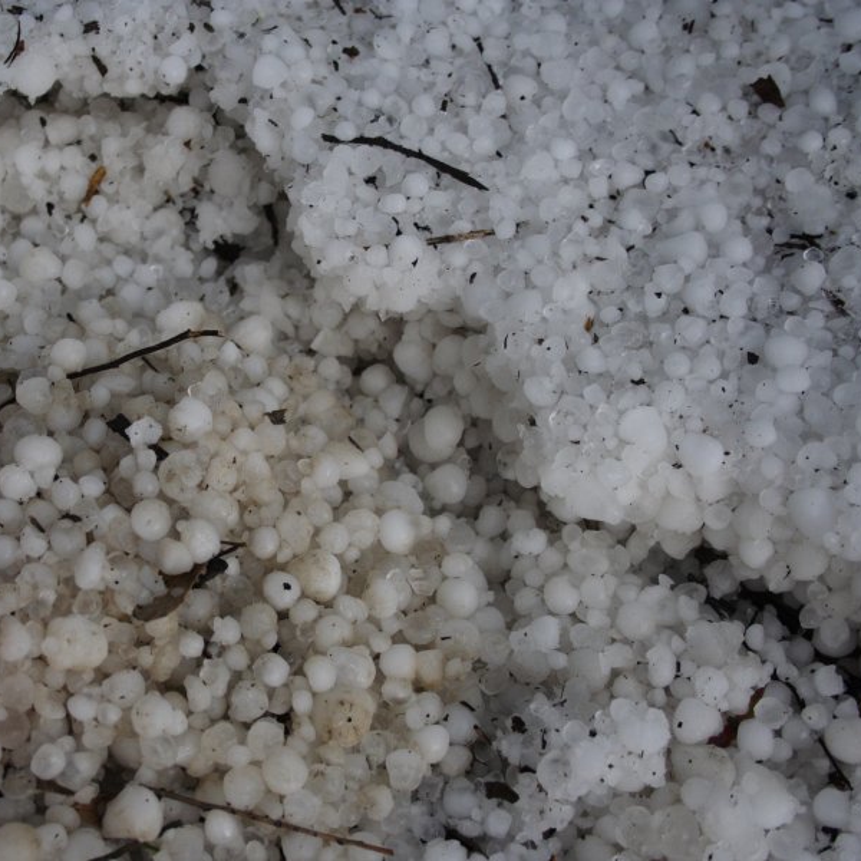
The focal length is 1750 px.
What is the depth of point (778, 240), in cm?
69.8
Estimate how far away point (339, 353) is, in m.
0.755
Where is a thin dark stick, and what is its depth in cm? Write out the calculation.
Position in the image: (412, 154)
Endpoints: (323, 135), (488, 188)
Apparent span = √((488 − 323)² + (188 − 135)²) = 173 px
True span ≈ 7.0 cm
Distance from the camera = focal length × true span / apparent span = 1750 × 7.0 / 173 = 70.8 cm
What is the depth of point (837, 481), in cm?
64.8
